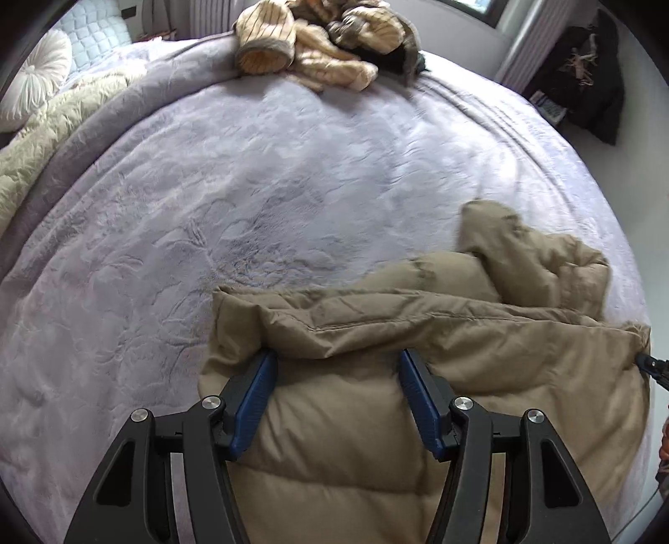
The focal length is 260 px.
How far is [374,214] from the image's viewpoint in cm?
24.9

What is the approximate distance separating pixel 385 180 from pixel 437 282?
0.506 feet

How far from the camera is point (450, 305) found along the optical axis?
147mm

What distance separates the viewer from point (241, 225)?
0.221m

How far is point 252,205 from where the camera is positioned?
23.2 cm

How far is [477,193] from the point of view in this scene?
0.984 ft

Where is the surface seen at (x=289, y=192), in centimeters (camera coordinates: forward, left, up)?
(24.5, 4.7, 9.4)

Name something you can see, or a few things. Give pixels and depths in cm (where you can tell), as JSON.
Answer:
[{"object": "tan quilted puffer jacket", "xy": [348, 425]}, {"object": "pale lilac embossed bedspread", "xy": [251, 187], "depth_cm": 24.2}]

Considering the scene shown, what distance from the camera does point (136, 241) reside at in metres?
0.200

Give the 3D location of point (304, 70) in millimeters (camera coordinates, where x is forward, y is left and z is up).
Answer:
(347, 58, 392)

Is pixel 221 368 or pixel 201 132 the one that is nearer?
pixel 221 368

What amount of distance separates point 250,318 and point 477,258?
0.176 metres

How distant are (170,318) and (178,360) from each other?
35 mm

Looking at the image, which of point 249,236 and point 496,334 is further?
point 249,236

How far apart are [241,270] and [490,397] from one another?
20.9 centimetres

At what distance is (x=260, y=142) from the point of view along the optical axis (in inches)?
10.90

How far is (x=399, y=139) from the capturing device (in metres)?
0.317

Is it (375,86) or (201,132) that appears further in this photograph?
(375,86)
